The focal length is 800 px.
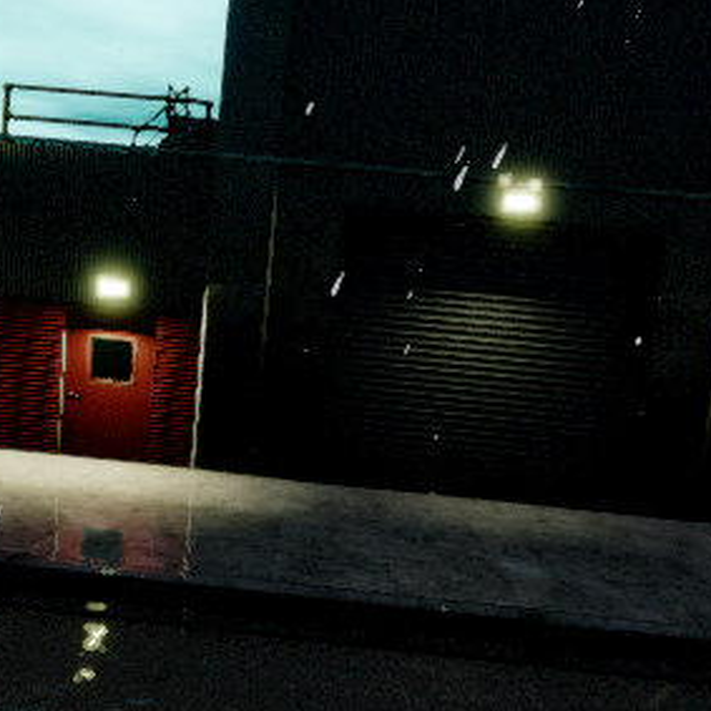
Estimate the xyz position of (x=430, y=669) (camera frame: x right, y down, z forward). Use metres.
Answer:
(0.62, 2.71, 6.79)

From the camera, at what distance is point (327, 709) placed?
583cm

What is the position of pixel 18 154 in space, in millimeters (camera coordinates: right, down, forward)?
(-5354, -3123, 12500)

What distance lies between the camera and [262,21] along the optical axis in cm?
1236

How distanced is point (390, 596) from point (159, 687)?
2586 millimetres

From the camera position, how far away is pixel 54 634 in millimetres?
6505

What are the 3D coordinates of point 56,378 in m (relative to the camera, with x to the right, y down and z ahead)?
(-4.91, 0.40, 12.68)

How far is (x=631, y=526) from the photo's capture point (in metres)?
12.1

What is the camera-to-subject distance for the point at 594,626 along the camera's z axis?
297 inches

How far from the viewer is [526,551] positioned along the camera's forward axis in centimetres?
999

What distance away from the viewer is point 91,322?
12.8 metres

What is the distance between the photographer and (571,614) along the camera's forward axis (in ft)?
25.6

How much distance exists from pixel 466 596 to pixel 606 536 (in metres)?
4.01

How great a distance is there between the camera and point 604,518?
12.4m
